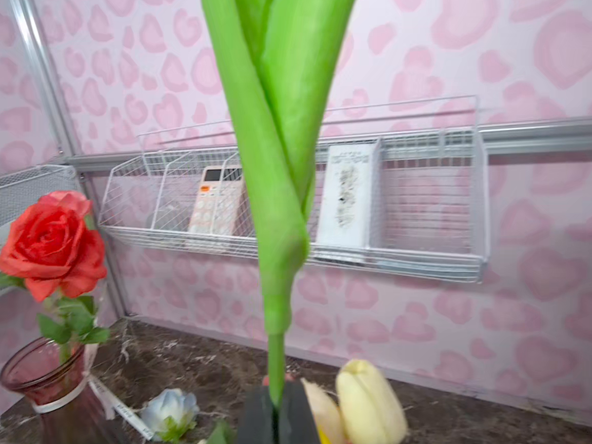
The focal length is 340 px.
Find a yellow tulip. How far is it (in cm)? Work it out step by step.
Position in the image: (374, 421)
Edge pixels: (340, 411), (396, 397)
Apparent size = √((396 − 340)² + (411 − 397)²) = 58 px
Actual size ≈ 3.3 cm
Depth = focal length × actual size / apparent size = 340 × 3.3 / 58 = 19.3 cm
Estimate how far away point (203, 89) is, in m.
0.618
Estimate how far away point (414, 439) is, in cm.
48.8
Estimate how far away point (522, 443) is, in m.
0.460
